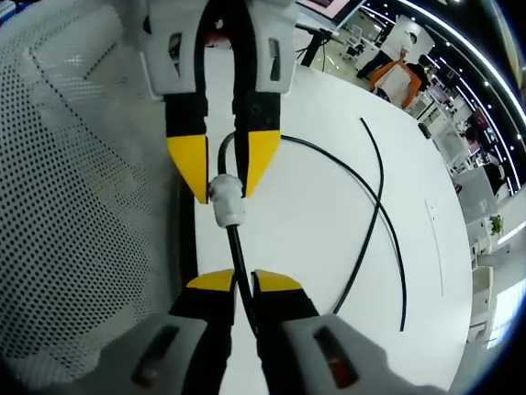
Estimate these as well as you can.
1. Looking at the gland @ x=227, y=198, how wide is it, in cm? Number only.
1.7
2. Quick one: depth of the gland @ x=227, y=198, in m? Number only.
0.109
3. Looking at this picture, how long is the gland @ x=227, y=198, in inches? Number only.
1.2
